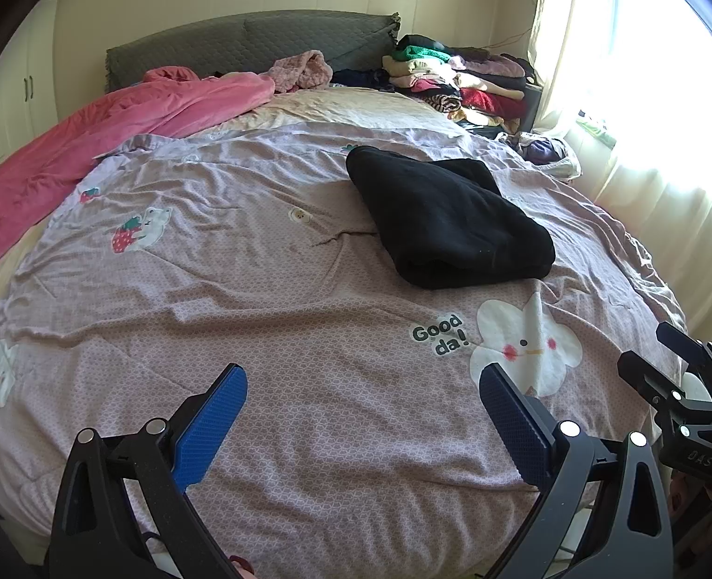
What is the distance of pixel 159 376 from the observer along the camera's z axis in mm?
165

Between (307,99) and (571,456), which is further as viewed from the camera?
(307,99)

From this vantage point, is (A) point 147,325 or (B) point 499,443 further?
(A) point 147,325

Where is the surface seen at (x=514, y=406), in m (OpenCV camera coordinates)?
(0.051, 0.038, 0.077)

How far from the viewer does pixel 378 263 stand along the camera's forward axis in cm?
27.7

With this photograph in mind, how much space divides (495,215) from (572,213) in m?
0.325

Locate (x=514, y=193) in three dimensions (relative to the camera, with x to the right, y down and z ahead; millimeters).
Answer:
(284, -173, 440)

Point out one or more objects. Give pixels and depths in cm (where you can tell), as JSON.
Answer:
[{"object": "black garment", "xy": [450, 224], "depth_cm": 24.5}, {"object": "lilac bed cover", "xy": [250, 290], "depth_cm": 23.6}, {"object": "pink blanket", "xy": [105, 131]}]

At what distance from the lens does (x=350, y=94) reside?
3.927ft

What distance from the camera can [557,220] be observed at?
393mm

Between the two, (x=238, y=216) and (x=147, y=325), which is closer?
(x=147, y=325)

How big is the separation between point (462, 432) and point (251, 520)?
5.83 inches

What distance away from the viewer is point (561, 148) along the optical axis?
1195 mm

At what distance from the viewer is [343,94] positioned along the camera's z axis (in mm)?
1202

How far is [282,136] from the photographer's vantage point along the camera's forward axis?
0.491 m

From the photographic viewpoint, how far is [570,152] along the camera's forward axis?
46.51 inches

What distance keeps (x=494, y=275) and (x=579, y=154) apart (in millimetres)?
1771

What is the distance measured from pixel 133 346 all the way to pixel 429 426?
230 millimetres
